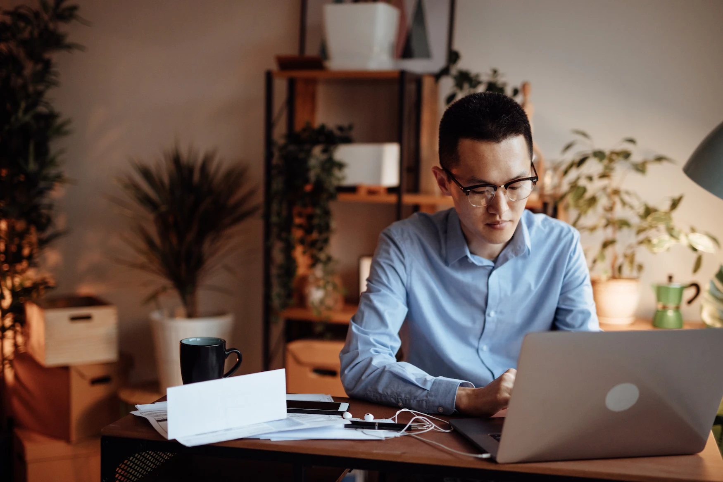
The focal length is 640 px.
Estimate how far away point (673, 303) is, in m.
2.576
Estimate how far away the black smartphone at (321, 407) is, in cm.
127.1
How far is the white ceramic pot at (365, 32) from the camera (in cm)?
277.5
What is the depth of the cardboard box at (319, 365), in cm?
282.4
